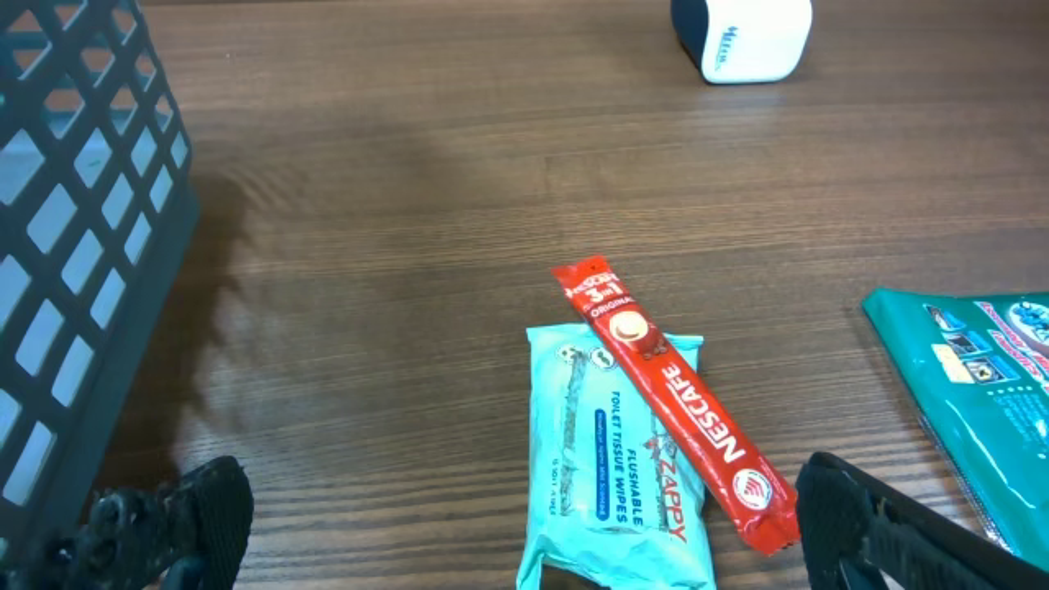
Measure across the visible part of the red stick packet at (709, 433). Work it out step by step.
Physical span ≈ 15.1 cm
Edge pixels: (584, 261), (789, 543)
Span in pixels = √((789 - 584)² + (543 - 261)²) = 349 px
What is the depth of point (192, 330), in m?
0.28
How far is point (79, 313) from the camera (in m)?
0.20
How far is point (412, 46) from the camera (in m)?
0.48
